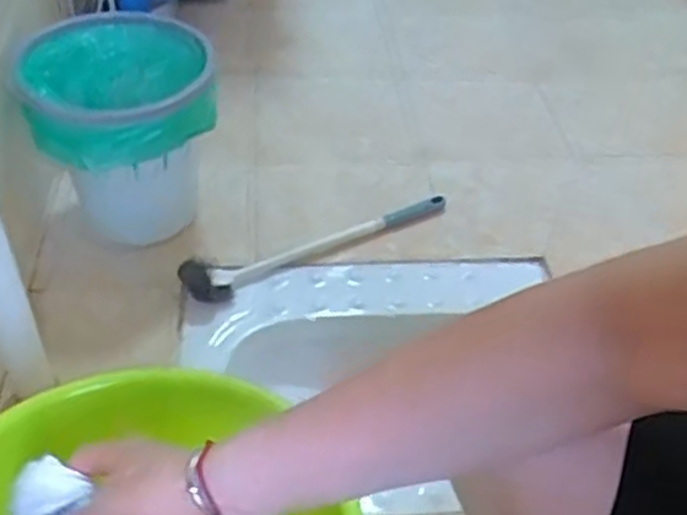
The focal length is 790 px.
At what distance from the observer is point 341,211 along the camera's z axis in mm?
1382

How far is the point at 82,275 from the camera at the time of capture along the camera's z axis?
1.117 meters

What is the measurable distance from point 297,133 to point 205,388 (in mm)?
953

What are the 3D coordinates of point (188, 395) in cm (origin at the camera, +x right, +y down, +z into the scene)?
(-12.4, 11.1, 63.3)

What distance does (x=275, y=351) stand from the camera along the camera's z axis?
1090 mm

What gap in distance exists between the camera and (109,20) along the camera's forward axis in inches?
45.10

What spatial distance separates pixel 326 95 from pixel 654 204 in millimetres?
676

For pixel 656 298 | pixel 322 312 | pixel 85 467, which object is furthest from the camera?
pixel 322 312

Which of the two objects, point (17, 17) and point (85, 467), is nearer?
point (85, 467)

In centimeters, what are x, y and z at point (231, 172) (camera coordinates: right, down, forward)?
(-18.0, -13.7, 127.4)

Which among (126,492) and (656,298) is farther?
(126,492)

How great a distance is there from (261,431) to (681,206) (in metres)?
1.323

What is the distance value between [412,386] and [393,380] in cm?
1.1

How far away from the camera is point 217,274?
1111 mm

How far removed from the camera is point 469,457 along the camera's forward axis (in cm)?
39.4

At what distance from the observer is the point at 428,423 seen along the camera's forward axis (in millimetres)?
390

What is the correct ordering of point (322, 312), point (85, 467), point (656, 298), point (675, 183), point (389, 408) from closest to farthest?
1. point (656, 298)
2. point (389, 408)
3. point (85, 467)
4. point (322, 312)
5. point (675, 183)

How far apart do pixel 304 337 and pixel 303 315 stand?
48mm

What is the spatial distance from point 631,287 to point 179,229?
0.944 metres

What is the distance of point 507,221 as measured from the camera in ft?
4.244

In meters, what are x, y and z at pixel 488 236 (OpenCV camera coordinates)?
(0.239, -0.035, 1.285)

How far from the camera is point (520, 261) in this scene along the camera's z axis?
1.207 metres

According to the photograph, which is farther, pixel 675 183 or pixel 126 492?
pixel 675 183
